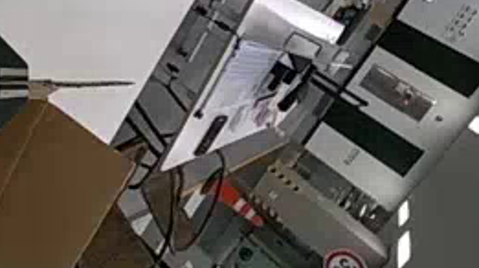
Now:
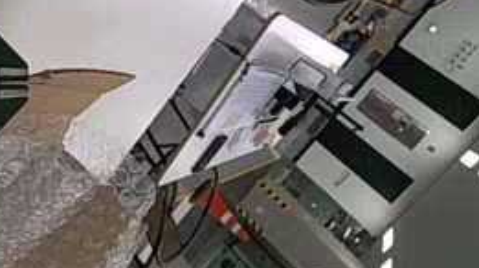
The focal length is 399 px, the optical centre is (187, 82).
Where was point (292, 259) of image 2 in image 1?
[310, 241]
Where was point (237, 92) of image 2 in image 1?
[231, 69]
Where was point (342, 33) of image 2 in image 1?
[338, 10]
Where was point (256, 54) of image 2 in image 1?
[245, 28]
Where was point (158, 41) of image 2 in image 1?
[132, 5]
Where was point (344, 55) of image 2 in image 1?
[338, 27]
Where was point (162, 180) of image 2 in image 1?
[164, 166]
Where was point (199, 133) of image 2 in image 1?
[196, 113]
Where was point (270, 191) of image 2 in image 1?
[282, 176]
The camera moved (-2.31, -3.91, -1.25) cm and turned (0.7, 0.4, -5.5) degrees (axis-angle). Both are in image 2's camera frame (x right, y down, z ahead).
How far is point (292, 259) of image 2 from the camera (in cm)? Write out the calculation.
Match in image 1: (310, 241)
Lens distortion: small
Without the rotation = (310, 241) rotated by (-0.7, -0.4, 5.5) degrees = (292, 257)
Parallax in y = 257 - 259 = -2 px, too small to triangulate
Depth by eye ~ 739.8 cm
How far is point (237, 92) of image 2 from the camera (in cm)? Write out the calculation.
Match in image 1: (231, 69)
Lens distortion: small
Without the rotation = (231, 69) rotated by (-0.7, -0.4, 5.5) degrees = (229, 78)
Parallax in y = 78 - 92 = -14 px
Pixels from centre = 78 - 82 = -4 px
Depth = (focal length * move down - pixels from centre * move ahead) / parallax = (399 * (-3.91) - (-4) * (-1.25)) / (-14) = (-1560.09 - 5) / (-14) = -1565.09 / (-14) = 111.8 cm
